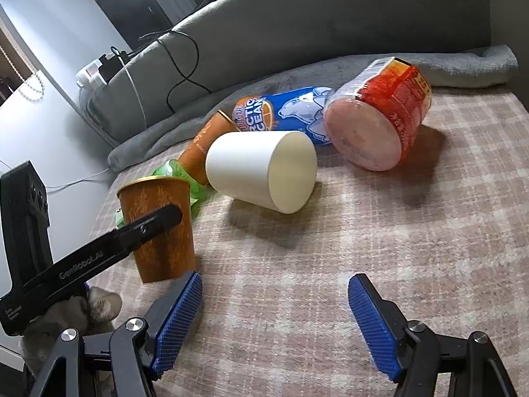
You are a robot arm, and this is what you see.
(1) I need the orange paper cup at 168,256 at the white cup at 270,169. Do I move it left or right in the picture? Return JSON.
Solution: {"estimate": "right"}
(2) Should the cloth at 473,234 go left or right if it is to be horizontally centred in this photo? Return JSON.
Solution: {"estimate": "left"}
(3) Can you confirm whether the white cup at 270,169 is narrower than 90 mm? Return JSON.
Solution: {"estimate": true}
